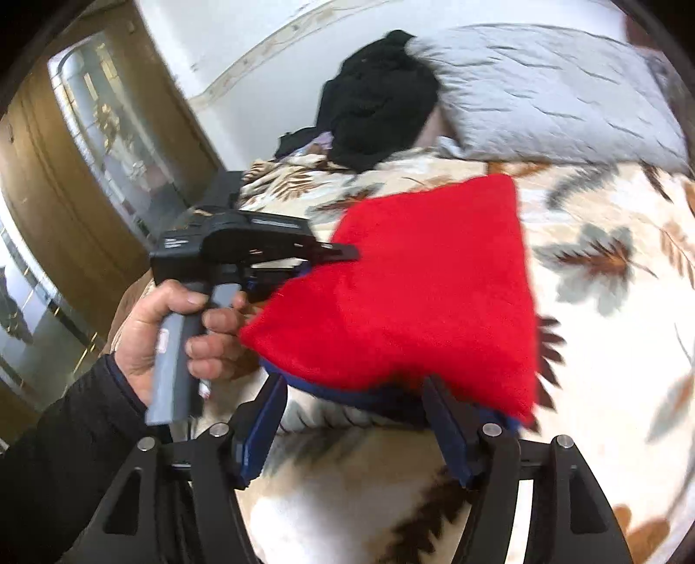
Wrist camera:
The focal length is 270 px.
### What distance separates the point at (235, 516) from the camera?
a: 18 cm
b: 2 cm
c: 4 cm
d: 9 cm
c

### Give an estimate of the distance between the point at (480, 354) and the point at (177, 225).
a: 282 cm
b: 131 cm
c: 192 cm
b

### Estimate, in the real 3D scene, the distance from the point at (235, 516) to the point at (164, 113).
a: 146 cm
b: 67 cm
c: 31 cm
a

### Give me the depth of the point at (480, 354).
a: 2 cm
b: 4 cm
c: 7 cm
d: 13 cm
d

